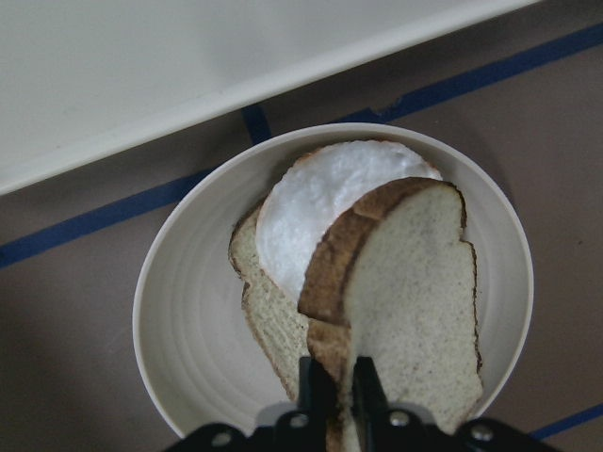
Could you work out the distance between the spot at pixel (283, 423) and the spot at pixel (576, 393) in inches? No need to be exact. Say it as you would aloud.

ten inches

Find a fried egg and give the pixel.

(330, 198)

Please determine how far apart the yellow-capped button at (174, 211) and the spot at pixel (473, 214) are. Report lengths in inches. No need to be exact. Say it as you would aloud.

can't see any yellow-capped button

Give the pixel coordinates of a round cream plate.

(160, 311)

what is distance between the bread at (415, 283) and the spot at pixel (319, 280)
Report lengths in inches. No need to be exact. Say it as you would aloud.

two inches

